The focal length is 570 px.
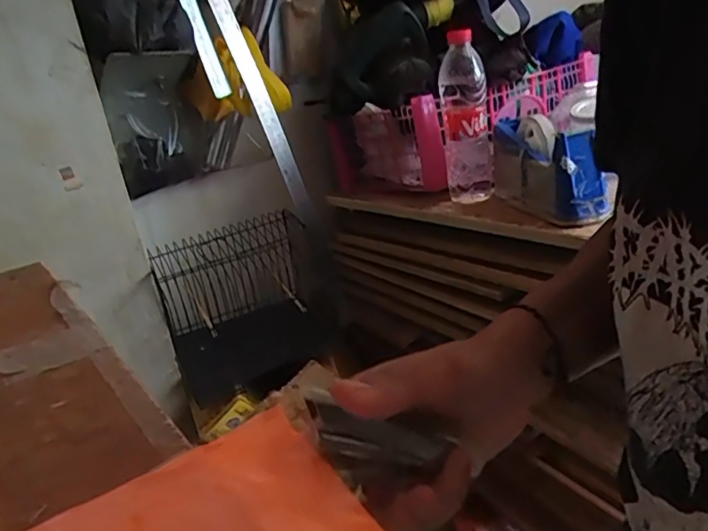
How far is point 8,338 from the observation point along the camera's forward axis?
383 millimetres

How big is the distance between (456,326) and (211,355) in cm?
39.9

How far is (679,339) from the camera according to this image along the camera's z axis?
0.899 ft

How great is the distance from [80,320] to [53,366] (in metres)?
0.06

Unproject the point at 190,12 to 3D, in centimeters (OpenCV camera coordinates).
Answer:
(-21.0, -32.4, 73.7)

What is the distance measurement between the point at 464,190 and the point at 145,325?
0.50 meters

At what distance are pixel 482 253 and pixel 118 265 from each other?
489 mm

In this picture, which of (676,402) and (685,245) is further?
(676,402)

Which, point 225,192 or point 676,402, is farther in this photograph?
point 225,192

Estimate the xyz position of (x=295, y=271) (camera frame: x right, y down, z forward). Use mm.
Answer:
(-97, 10, 956)

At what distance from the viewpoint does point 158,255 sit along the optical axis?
84.1cm

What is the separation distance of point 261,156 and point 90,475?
832 mm

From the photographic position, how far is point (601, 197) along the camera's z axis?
64.4 centimetres

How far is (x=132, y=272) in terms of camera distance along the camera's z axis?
2.539ft

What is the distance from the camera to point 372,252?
971mm

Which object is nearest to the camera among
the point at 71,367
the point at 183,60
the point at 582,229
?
the point at 71,367

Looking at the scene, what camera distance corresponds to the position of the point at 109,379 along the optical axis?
32.5 centimetres

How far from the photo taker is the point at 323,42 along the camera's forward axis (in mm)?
967

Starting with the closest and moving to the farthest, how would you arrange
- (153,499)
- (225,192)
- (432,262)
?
(153,499)
(432,262)
(225,192)

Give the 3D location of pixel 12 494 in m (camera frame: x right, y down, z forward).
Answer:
(-0.151, 0.101, 0.254)

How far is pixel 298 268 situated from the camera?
3.133 feet

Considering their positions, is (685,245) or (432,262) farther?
(432,262)

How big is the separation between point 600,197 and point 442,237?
240mm
